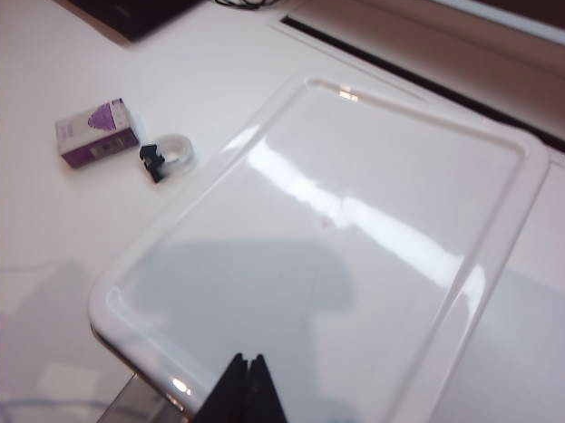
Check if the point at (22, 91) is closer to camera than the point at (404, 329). No
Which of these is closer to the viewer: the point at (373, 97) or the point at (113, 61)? The point at (373, 97)
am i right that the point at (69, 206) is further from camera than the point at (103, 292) Yes
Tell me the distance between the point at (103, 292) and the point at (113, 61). Approximately 47.2 centimetres
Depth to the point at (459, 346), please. Approximately 13.5 centimetres
